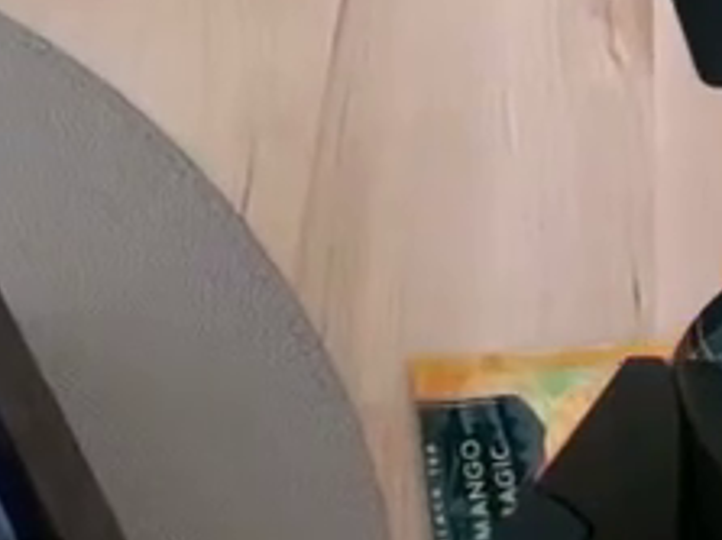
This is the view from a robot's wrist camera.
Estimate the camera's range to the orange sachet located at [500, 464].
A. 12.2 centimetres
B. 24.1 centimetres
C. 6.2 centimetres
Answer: B.
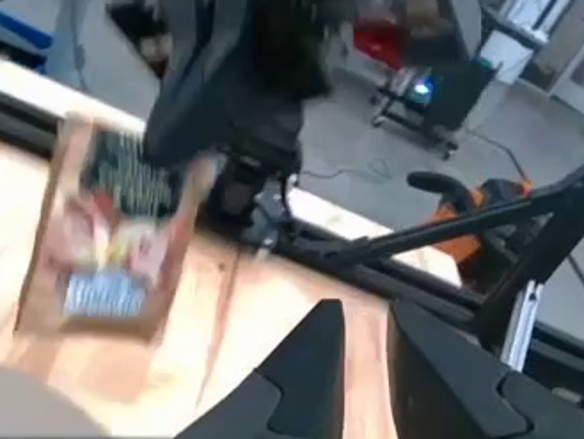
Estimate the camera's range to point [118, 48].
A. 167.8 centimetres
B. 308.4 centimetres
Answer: B.
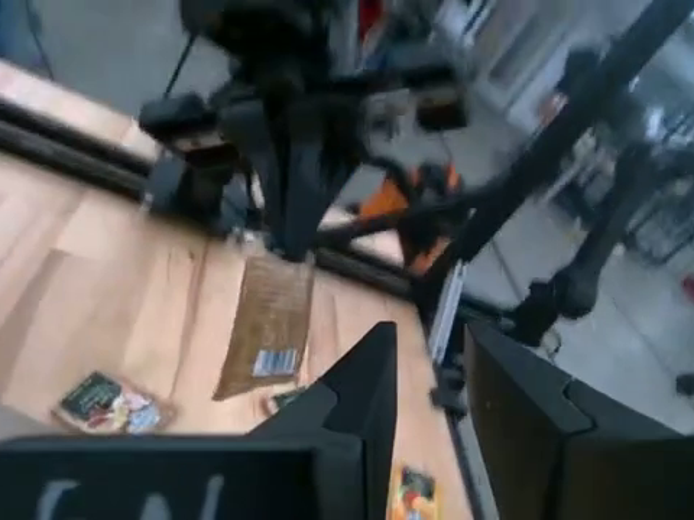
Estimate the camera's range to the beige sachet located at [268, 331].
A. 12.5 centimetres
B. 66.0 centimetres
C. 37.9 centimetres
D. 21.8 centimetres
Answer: D.
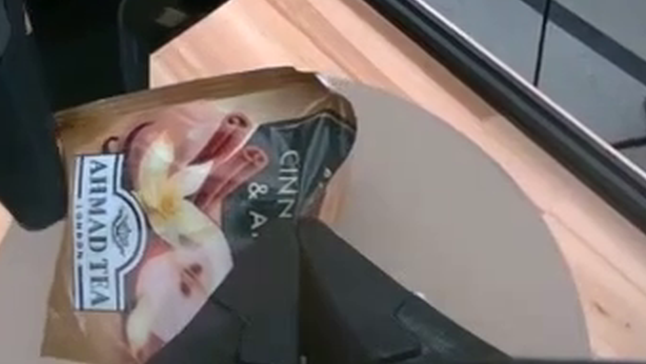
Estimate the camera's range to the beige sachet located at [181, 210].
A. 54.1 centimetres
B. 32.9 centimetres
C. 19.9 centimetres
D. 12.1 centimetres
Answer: D.
